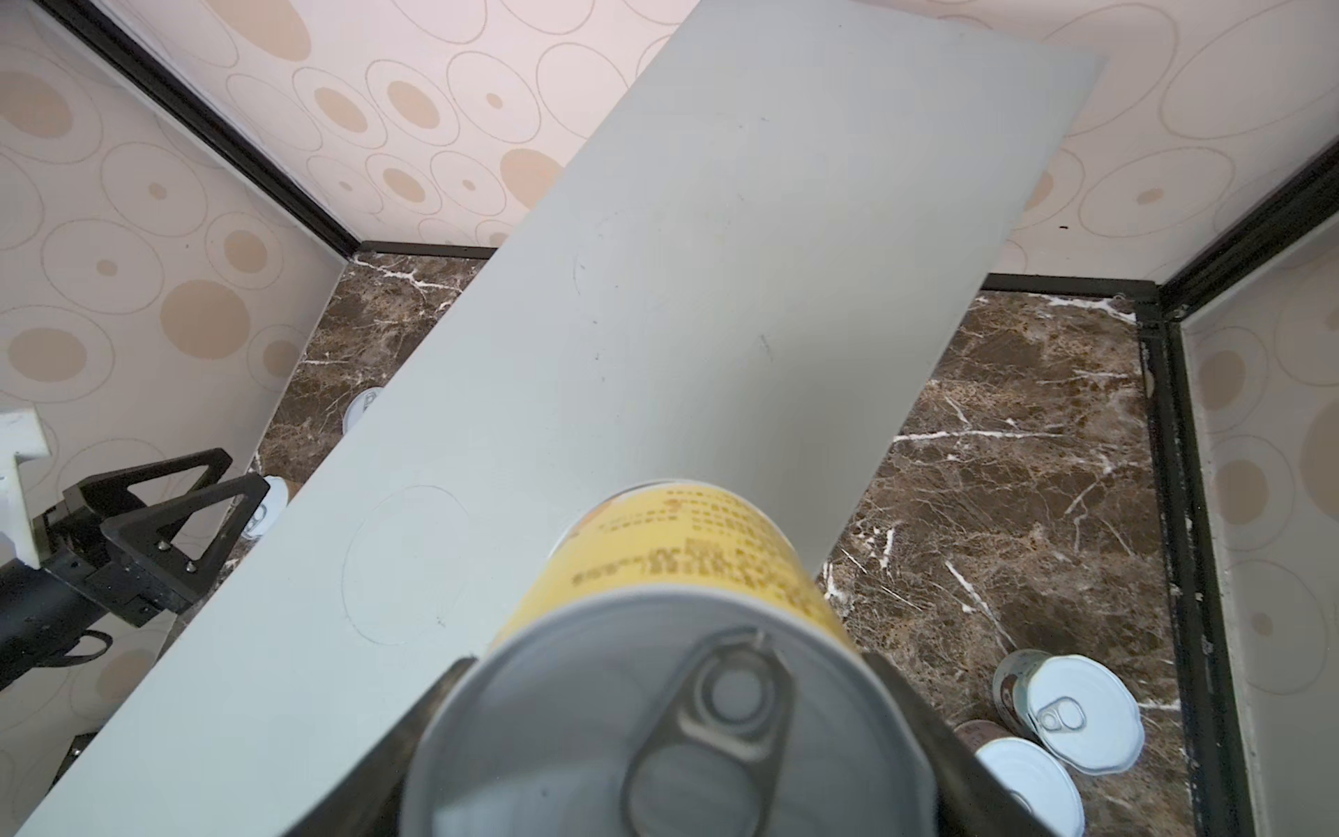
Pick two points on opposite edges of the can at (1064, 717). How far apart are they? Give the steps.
True size ~ 7.3 cm
Edge pixels: (1047, 748), (1096, 663)
Size in pixels = sqrt((1096 - 1047)**2 + (748 - 663)**2) = 98 px
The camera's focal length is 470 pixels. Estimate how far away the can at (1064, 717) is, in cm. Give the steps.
Distance from the camera = focal length * true size / size in pixels = 470 * 7.3 / 98 = 35.0 cm
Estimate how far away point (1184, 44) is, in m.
0.347
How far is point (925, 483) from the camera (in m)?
0.492
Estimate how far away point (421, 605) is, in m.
0.188
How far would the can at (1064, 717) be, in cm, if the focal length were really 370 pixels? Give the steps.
Distance from the camera = focal length * true size / size in pixels = 370 * 7.3 / 98 = 27.6 cm
